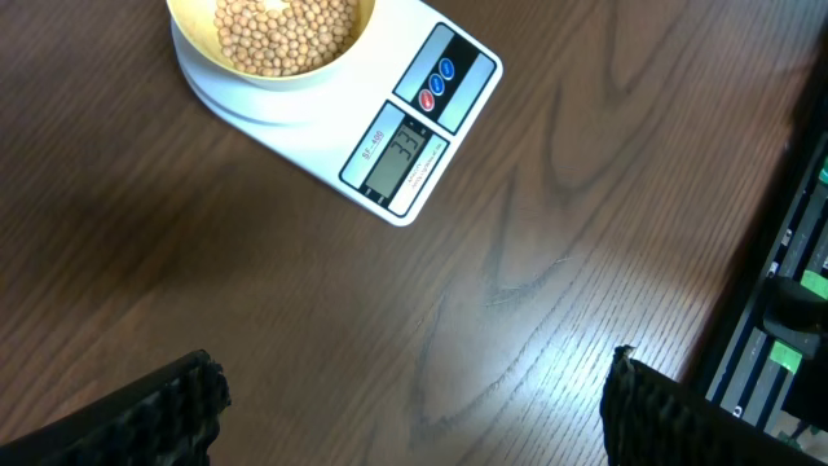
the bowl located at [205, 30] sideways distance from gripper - left 5.1 in
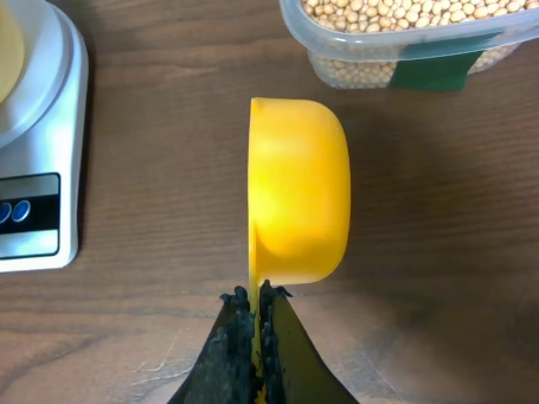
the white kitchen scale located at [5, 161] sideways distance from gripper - left 6.6 in
